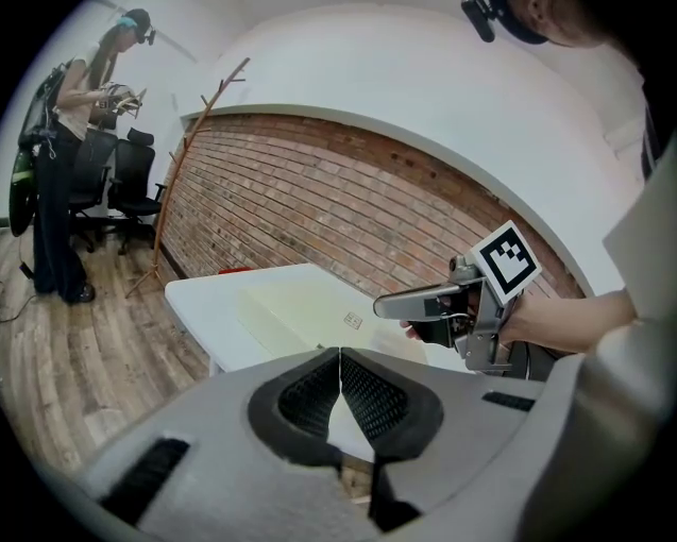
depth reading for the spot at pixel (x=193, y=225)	997 mm
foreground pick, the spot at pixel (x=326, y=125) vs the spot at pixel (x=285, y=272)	The spot at pixel (x=285, y=272)
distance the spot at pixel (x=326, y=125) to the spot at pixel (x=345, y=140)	161 mm
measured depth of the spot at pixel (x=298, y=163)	735 mm
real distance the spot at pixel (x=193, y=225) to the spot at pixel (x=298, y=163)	1002 mm
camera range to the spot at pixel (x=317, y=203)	730 mm
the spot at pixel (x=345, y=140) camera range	663 mm
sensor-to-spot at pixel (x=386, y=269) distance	681 mm
